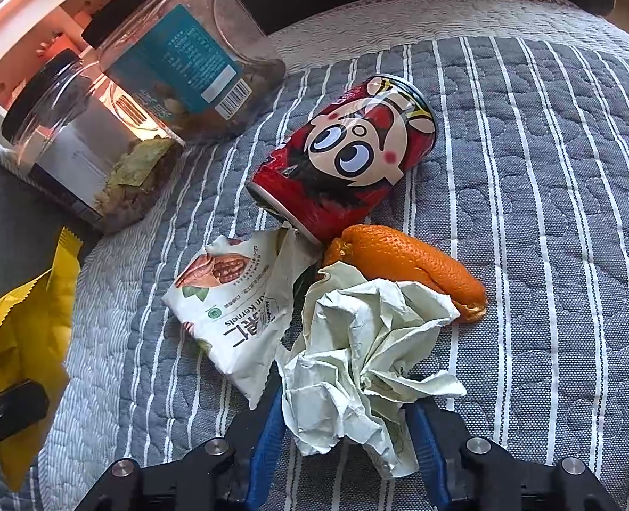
What is the distance between the camera and the spot at (246, 491)?
[A] 61 millimeters
[B] 39 millimeters
[C] 25 millimeters
[D] 96 millimeters
A

Please report the distance between the lens and the red can at (345, 161).
[A] 127 millimeters
[B] 80 millimeters
A

How far does the spot at (416, 255) lie from the point of view of this shot?
[A] 233 millimeters
[B] 121 millimeters
[C] 63 millimeters
B

For my depth test, please say which of the spot at (501, 366) and the spot at (310, 62) is the farther object.
[A] the spot at (310, 62)
[B] the spot at (501, 366)
A

Depth-wise, the spot at (402, 59) or the spot at (565, 372): which comes first?
[A] the spot at (402, 59)
[B] the spot at (565, 372)
B

What's the camera depth reading for the spot at (482, 202)?
[A] 89 millimeters
[B] 141 millimeters
B

What's the spatial distance between the red can at (345, 161) and the spot at (416, 255)?
[A] 31 millimeters
[B] 21 millimeters
[C] 47 millimeters
C

